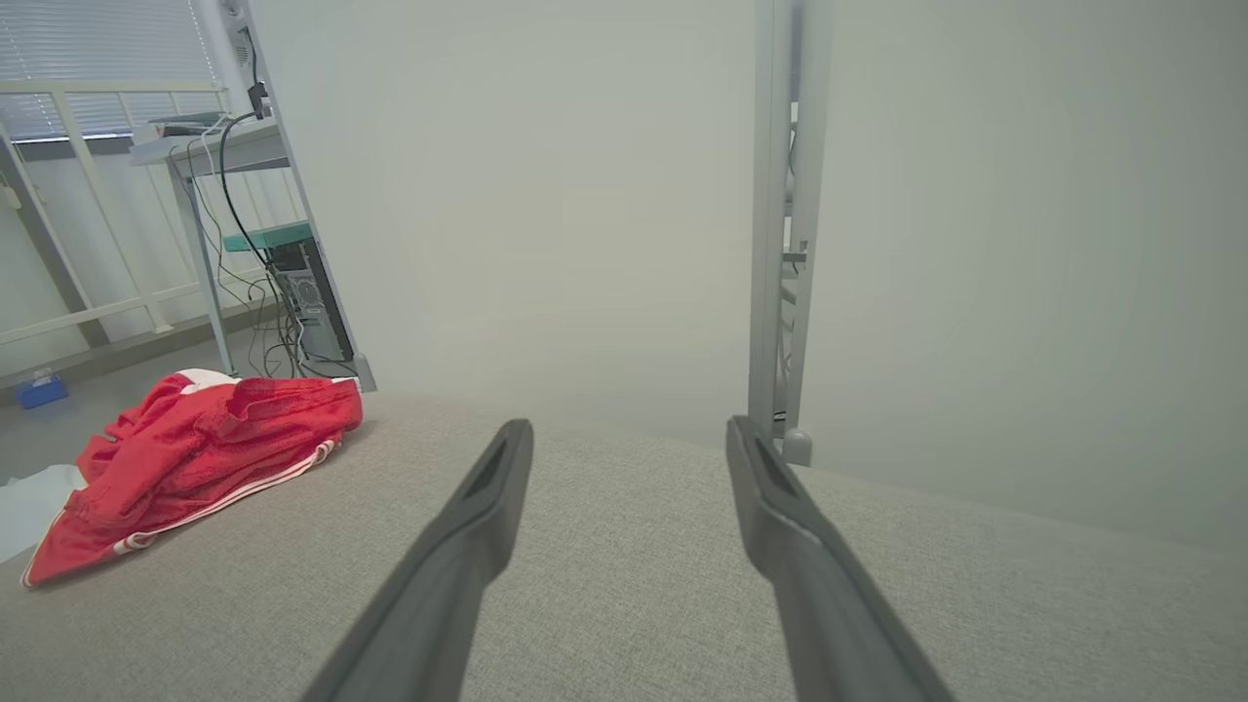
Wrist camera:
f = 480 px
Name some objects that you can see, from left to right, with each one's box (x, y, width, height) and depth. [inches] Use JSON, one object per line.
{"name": "red jacket", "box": [22, 370, 341, 217], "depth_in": 16.2}
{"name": "white desk", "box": [131, 118, 159, 256], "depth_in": 44.6}
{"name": "white partition panel", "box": [252, 0, 504, 445], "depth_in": 28.8}
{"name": "white partition panel", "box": [800, 0, 448, 553], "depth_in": 18.6}

